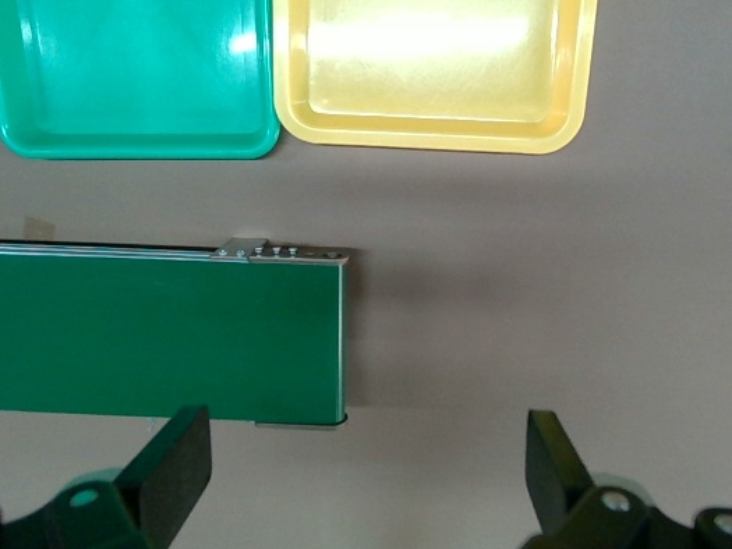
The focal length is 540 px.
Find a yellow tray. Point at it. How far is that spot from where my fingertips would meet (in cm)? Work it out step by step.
Where the fingertips would meet: at (373, 423), depth ~ 16.4 cm
Yellow tray: at (435, 14), depth ~ 46.6 cm
Ahead = object depth - fingertip depth = 46.6 - 16.4 = 30.2 cm
Right of the fingertips ~ 3.4 cm
Down from the fingertips ~ -24.4 cm
Total distance = sqrt(ahead**2 + right**2 + down**2) = sqrt(30.2**2 + 3.4**2 + (-24.4)**2) = 39.0 cm
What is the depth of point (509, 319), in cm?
53.1
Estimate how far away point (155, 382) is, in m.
0.48
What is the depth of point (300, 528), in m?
0.59
